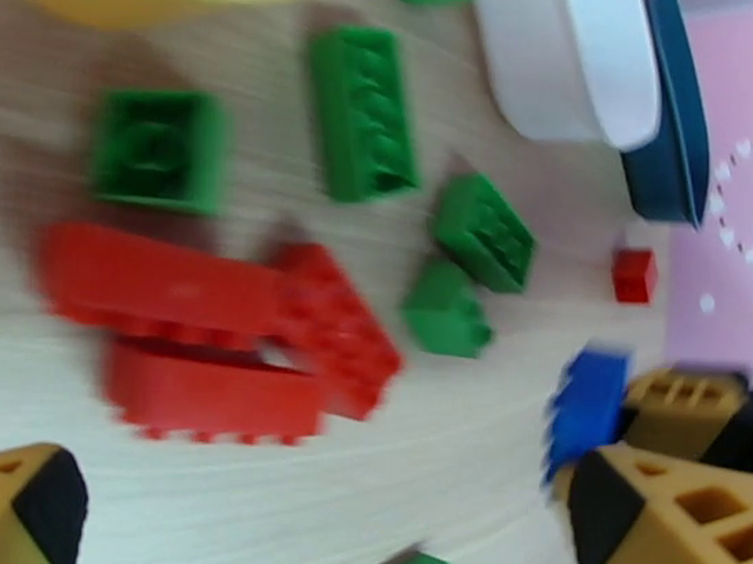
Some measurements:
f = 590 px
Question: If something struck the red lego located at (635, 265) on its left as seen in the photo, would the red lego located at (635, 265) move toward the middle or the edge of the frame?
Answer: the edge

Question: First claim: the red lego located at (635, 265) is closer to the camera than the green lego located at (362, 111). Second claim: the green lego located at (362, 111) is closer to the camera than the red lego located at (635, 265). Which should be accepted, the second claim or the first claim?
Answer: the second claim

Question: Suppose this photo were printed on window glass so it reads correctly from indoors. Seen from outdoors, is the red lego located at (635, 265) to the left or right of the green lego located at (362, 111)?
Answer: left

Question: Is the claim 'the green lego located at (362, 111) is nearer the camera than the red lego located at (635, 265)' false?
Answer: no

